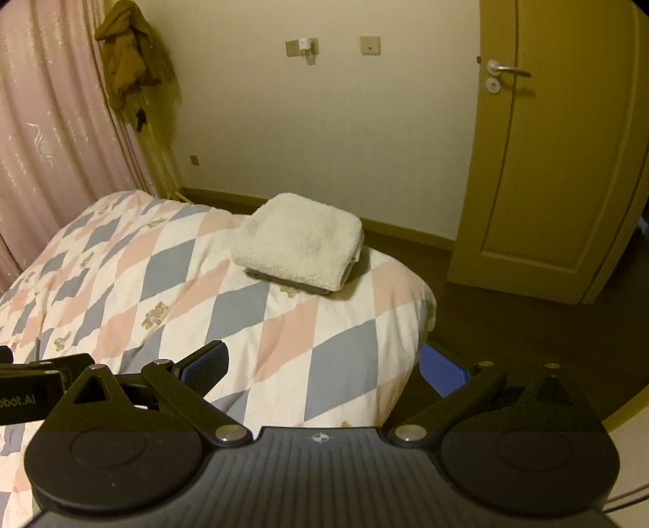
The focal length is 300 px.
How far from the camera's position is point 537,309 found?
3.919 ft

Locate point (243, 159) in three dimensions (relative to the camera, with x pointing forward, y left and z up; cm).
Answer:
(183.4, 52.1, 74.9)

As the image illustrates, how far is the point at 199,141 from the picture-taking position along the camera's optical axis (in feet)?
6.15

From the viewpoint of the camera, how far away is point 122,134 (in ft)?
5.04

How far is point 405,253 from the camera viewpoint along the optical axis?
1.60 metres

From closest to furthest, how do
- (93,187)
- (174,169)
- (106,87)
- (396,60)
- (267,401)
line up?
(267,401)
(396,60)
(106,87)
(93,187)
(174,169)

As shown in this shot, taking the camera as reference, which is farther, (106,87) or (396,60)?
(106,87)

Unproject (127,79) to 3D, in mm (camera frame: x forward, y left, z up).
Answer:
(1174, 1113, 1104)

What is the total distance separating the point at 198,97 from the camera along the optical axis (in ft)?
5.25

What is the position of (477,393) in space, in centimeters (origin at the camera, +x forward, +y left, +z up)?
(7.0, -4.1, -3.2)

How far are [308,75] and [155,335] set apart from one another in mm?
1342

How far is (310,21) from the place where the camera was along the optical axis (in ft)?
3.44

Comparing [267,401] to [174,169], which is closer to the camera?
[267,401]

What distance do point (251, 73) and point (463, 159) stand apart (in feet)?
3.94

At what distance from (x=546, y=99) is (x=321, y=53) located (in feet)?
3.31

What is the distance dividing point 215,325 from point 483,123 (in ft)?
3.44

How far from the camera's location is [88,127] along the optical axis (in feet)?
4.37

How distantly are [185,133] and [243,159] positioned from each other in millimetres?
550

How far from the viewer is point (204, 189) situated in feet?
7.23

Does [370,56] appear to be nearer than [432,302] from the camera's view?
No

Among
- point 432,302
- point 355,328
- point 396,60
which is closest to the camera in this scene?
point 355,328

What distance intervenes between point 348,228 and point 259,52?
126.5 cm

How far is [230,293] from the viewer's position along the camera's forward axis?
675mm
